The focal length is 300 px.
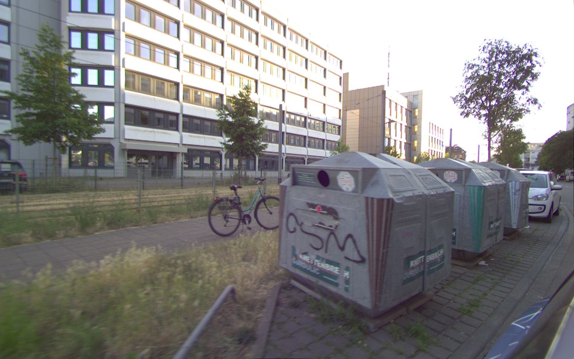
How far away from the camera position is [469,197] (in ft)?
14.5

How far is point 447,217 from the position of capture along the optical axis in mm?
4649

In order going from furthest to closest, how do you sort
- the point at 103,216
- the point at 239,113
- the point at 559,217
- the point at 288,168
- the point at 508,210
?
the point at 288,168
the point at 239,113
the point at 559,217
the point at 103,216
the point at 508,210

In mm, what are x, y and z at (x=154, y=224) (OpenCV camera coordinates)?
(-2899, 1056, 6678)

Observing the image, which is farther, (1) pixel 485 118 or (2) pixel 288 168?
(2) pixel 288 168

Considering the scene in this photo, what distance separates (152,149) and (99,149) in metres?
4.72

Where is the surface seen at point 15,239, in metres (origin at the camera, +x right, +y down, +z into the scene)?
(-4.55, 1.04, 5.05)

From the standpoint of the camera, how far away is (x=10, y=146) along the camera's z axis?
2637cm

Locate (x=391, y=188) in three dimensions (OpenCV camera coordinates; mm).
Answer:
(960, 109, 2636)

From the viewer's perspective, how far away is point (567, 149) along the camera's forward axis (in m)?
59.0

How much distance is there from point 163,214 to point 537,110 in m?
14.3

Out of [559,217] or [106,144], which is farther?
[106,144]

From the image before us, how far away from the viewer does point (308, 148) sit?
50.7 m

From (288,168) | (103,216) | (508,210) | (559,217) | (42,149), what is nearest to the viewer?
(508,210)

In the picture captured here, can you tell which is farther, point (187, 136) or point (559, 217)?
point (187, 136)

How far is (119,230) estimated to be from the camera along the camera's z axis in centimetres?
608

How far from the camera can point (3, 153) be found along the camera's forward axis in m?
26.3

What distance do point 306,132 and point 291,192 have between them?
156ft

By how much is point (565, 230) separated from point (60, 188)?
1978cm

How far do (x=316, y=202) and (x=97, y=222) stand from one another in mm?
5355

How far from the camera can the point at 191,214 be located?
7.96 metres

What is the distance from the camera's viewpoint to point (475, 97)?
530 inches

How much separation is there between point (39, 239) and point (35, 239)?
0.05 metres
